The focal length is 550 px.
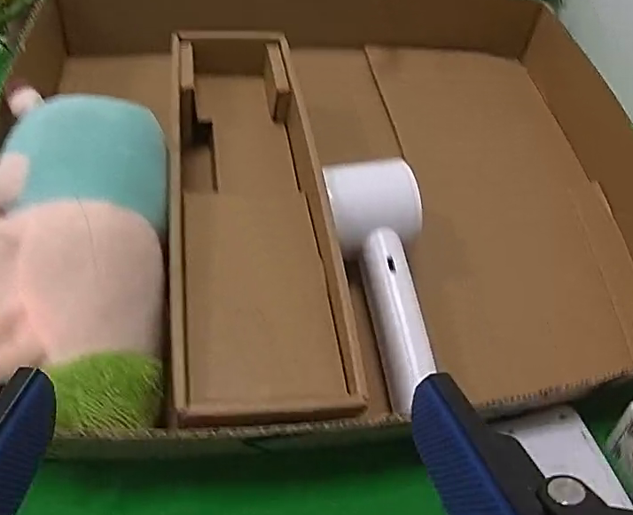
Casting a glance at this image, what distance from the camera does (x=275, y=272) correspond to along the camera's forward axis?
268 millimetres

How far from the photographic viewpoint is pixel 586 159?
1.386ft

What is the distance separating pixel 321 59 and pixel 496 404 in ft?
1.110

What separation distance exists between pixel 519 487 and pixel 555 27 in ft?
1.555

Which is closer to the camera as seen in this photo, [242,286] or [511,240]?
[242,286]

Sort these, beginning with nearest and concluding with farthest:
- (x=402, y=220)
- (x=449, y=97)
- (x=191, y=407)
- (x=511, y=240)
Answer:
1. (x=191, y=407)
2. (x=402, y=220)
3. (x=511, y=240)
4. (x=449, y=97)

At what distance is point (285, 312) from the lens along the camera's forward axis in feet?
0.836

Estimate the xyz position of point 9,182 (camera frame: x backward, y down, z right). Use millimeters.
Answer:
(-225, -35, -144)

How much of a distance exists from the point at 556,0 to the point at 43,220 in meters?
1.126

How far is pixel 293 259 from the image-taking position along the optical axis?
0.903 feet

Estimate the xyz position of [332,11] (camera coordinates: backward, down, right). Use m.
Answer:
(-0.435, -0.210, 0.019)

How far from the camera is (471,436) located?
0.098 metres

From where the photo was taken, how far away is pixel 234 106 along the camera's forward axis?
1.174ft

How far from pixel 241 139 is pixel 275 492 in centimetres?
21.4

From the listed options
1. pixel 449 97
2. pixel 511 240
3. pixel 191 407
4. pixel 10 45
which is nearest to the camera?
pixel 191 407

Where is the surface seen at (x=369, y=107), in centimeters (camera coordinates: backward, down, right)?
(-42.7, -12.0, 4.5)

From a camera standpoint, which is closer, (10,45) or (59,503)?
(59,503)

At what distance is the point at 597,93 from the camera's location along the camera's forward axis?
0.398 metres

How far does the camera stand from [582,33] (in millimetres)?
941

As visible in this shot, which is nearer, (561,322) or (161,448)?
(161,448)

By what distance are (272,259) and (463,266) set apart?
0.141m

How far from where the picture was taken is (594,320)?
33.9 cm

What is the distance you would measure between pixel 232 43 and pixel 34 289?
0.786 feet
